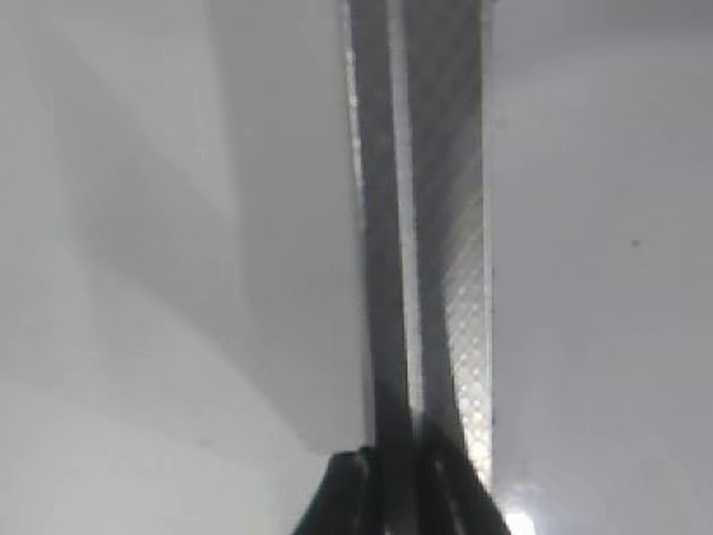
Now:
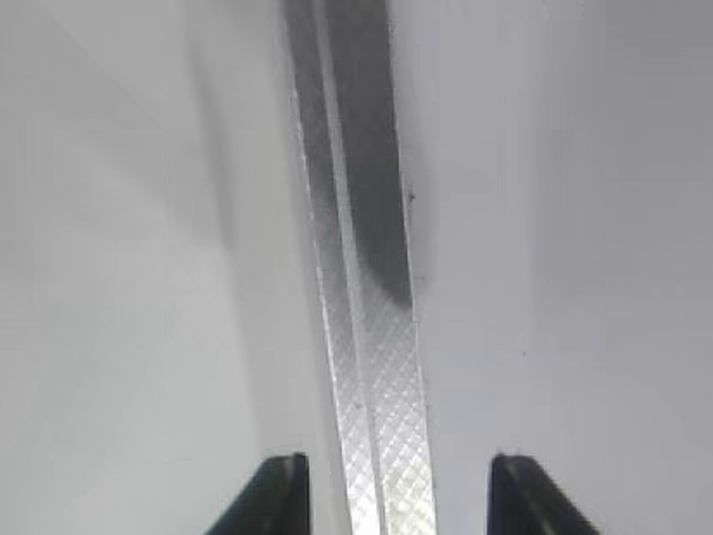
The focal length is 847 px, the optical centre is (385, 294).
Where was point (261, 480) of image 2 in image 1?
on the gripper
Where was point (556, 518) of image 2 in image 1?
on the gripper
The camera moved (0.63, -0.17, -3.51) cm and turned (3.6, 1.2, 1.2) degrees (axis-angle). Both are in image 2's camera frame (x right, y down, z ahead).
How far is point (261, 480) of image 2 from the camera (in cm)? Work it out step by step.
Match in image 1: it moves with the camera, so can't triangulate
Depth ~ 10.6 cm
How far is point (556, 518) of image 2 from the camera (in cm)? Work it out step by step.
Match in image 1: it moves with the camera, so can't triangulate
Depth ~ 9.7 cm
